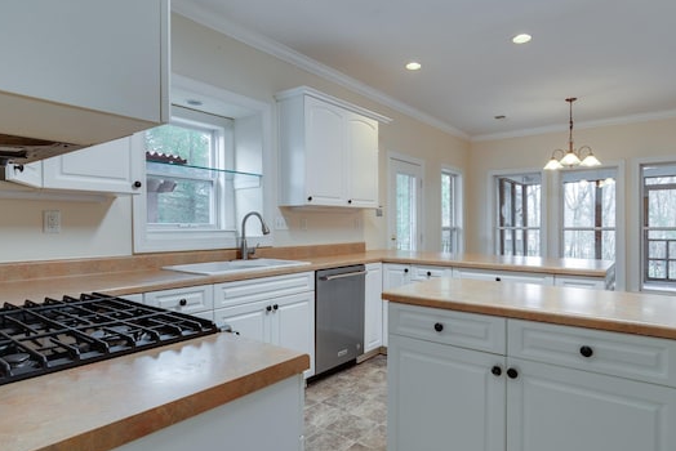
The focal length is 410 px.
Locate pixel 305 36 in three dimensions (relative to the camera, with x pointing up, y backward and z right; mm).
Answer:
(1464, -3199, -248)

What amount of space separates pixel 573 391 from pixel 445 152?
4899 mm

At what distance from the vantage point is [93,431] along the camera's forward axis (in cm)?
60

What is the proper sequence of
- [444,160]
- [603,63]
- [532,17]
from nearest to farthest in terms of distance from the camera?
1. [532,17]
2. [603,63]
3. [444,160]

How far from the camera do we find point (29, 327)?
1024mm

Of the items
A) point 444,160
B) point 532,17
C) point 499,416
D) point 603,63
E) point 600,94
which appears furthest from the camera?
point 444,160

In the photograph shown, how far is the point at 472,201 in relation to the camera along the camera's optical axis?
6582 mm

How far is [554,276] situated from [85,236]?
9.98 feet

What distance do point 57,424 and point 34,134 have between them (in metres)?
0.55

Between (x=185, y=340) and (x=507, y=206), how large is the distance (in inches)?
250

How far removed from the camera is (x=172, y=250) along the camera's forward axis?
2.73 m

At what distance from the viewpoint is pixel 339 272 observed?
3118 millimetres

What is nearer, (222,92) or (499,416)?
(499,416)

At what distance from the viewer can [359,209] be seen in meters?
4.17

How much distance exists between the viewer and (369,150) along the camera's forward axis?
12.7ft

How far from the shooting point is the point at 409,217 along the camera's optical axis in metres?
5.17

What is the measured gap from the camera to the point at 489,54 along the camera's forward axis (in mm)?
3474

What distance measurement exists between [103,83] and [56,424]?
0.53 metres

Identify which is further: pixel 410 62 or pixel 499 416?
pixel 410 62

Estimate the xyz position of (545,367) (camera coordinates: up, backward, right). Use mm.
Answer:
(-514, -1442, 748)

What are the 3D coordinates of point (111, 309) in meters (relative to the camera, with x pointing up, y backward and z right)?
(-0.25, -1.24, -0.66)

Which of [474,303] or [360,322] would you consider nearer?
[474,303]

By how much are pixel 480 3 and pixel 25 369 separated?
2977 mm
